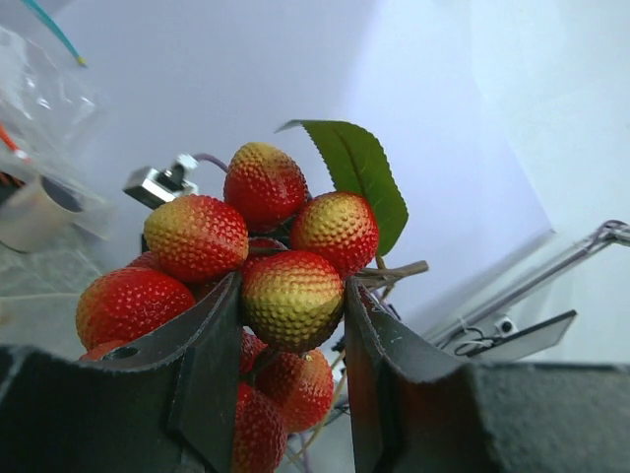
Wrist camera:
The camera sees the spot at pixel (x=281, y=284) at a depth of 127 mm.
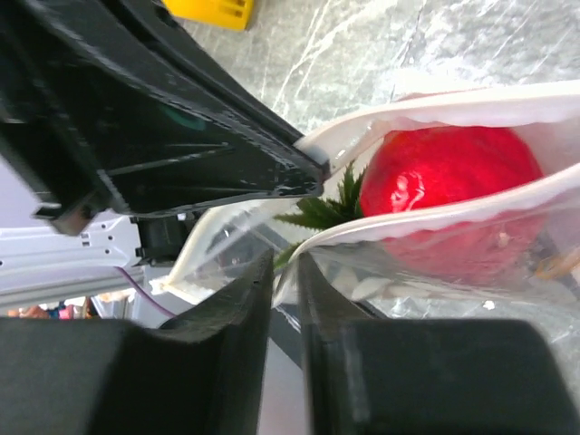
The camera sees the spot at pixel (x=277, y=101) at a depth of 498 mm.
